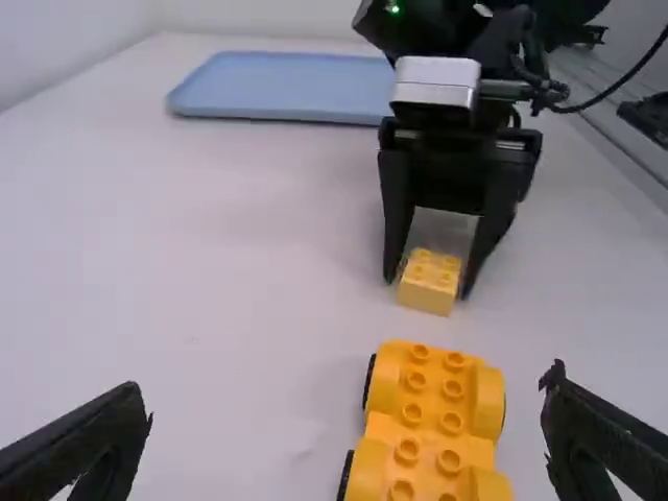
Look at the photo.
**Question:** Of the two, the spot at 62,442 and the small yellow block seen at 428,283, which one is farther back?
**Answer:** the small yellow block seen at 428,283

